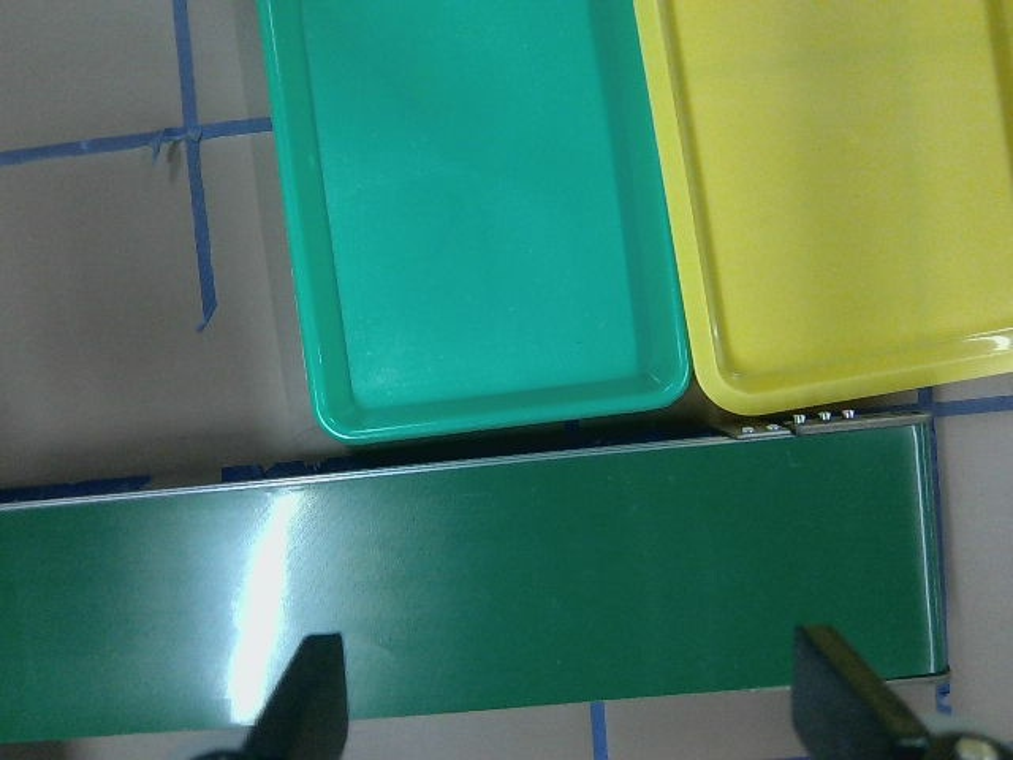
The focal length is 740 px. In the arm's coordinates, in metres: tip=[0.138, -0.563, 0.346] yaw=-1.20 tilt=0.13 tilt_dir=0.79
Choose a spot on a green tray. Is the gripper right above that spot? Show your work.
Green tray: at (480, 238)
Going straight down, the gripper lands at: (557, 480)
Offset right in the image: about -0.048 m
Offset up in the image: about 0.157 m
Image right, in the arm's axes = (cos(yaw), sin(yaw)) = (cos(-1.20), sin(-1.20)) = (0.362, -0.932)
Image up, in the arm's axes = (-sin(yaw), cos(yaw)) = (0.932, 0.362)
Move = offset right * image right + offset up * image up = -0.048 * (0.362, -0.932) + 0.157 * (0.932, 0.362) = (0.129, 0.102) m
New position = tip + move = (0.138, -0.563) + (0.129, 0.102) = (0.267, -0.461) m
Length of the move = sqrt(0.129^2 + 0.102^2) = 0.164 m
Lined up (within 0.02 m)? 0.164 >= 0.02, so no
